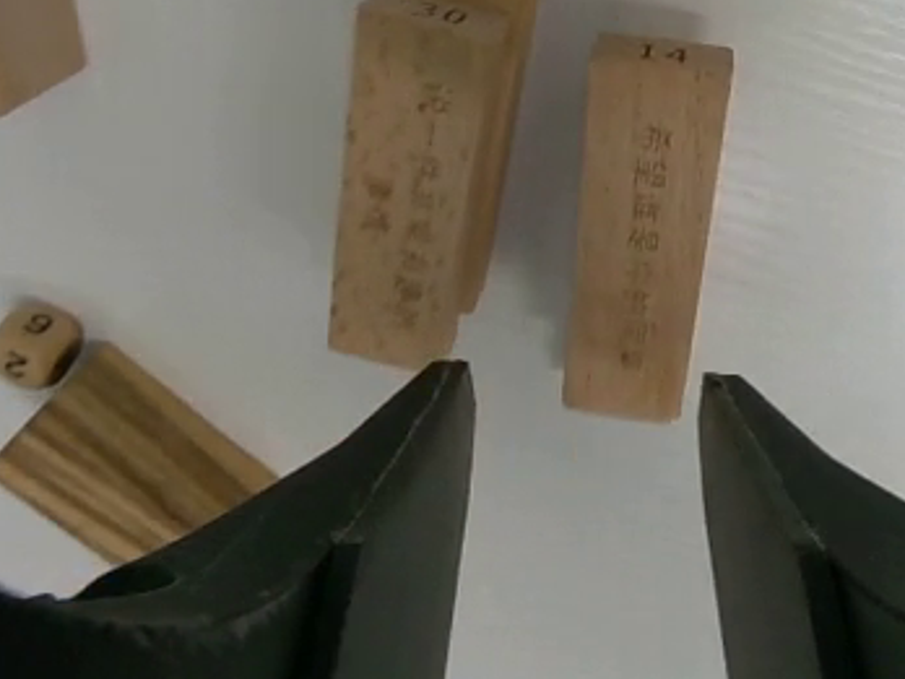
Operator: If the arms must not cross, with one working from the image's left and the other from its right, which object goes to the right arm, the striped block at pixel (128, 451) or the wood block tower?
A. the wood block tower
B. the striped block
Robot: A
Operator: Suppose a straight sweep across the picture passes the striped block at pixel (128, 451) and then the wood block tower. Does it end on the left or right side?
A. left
B. right
Robot: B
